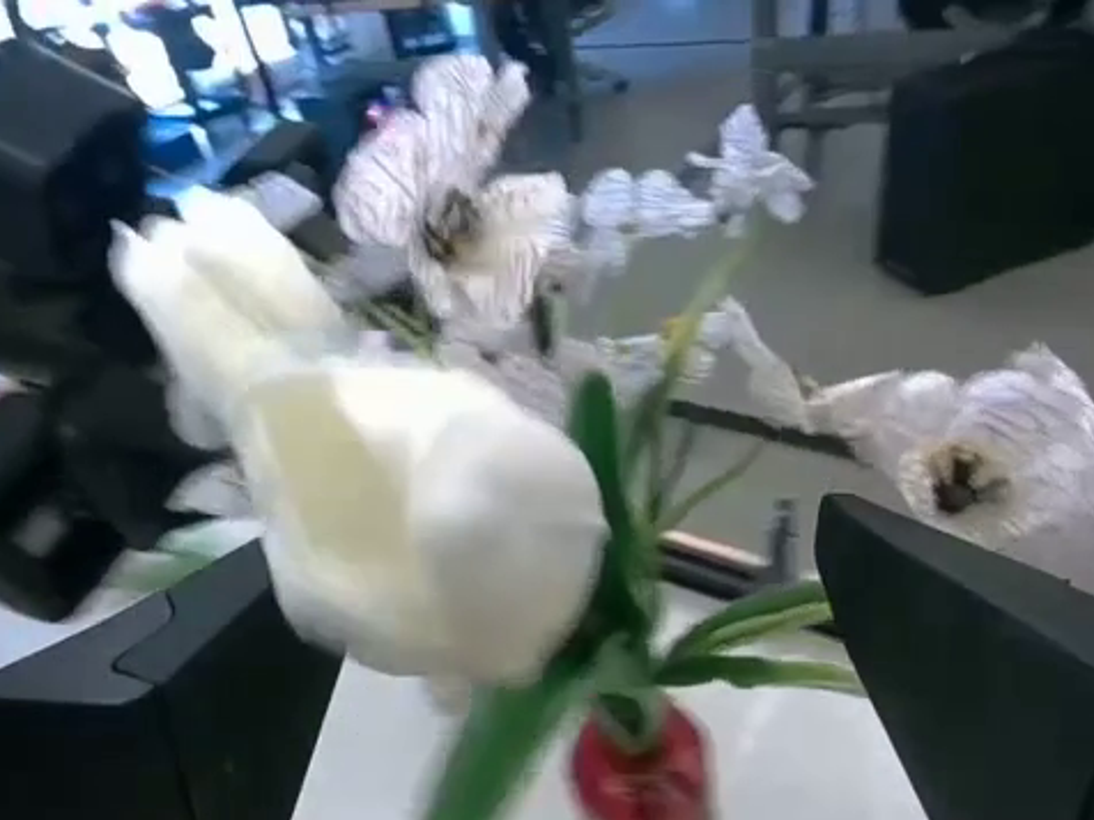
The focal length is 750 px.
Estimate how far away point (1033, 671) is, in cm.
6.9
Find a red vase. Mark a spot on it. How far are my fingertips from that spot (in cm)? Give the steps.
Where the fingertips would meet: pixel (612, 533), depth: about 10.9 cm
Red vase: pixel (646, 788), depth: about 25.6 cm
Ahead = object depth - fingertip depth = 25.6 - 10.9 = 14.7 cm
Right of the fingertips: about 2.7 cm
Down from the fingertips: about 11.4 cm
Distance = sqrt(ahead^2 + right^2 + down^2) = sqrt(14.7^2 + 2.7^2 + 11.4^2) = 18.8 cm
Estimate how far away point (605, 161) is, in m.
3.316
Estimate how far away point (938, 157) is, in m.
1.900
